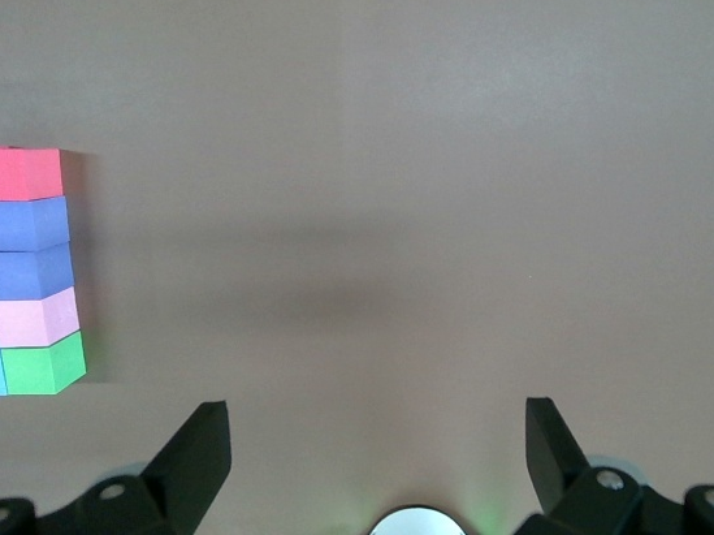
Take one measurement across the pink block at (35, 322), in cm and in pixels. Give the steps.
True size ≈ 5.7 cm
Edges: (32, 301), (40, 346)
Size in pixels = √((40 - 32)² + (346 - 301)²) = 46 px
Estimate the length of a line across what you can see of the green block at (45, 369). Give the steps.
True size ≈ 6.0 cm
Edges: (40, 347), (51, 393)
Size in pixels = √((51 - 40)² + (393 - 347)²) = 47 px
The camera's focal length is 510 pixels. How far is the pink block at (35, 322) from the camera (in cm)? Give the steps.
Distance = focal length · true size / size in pixels = 510 · 5.7 / 46 = 63.2 cm
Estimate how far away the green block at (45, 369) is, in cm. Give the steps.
Distance = focal length · true size / size in pixels = 510 · 6.0 / 47 = 65.1 cm
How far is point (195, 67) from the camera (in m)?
0.61
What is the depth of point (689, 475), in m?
0.70
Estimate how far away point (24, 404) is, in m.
0.69
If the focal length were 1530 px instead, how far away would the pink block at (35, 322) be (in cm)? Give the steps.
Distance = focal length · true size / size in pixels = 1530 · 5.7 / 46 = 189.6 cm
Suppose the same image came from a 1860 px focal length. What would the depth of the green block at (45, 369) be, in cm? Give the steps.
Distance = focal length · true size / size in pixels = 1860 · 6.0 / 47 = 237.4 cm
